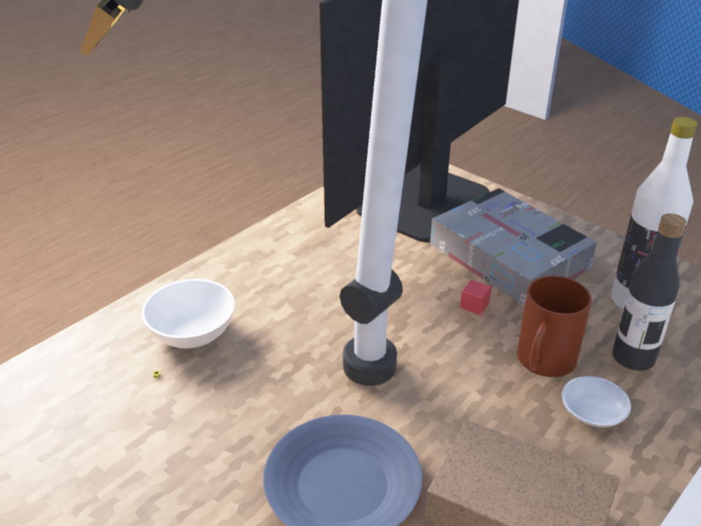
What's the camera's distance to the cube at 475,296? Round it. Depth: 117 cm.
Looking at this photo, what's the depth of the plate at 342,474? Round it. Its depth is about 95 cm.
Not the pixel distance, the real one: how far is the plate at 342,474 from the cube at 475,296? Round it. Approximately 36 cm.
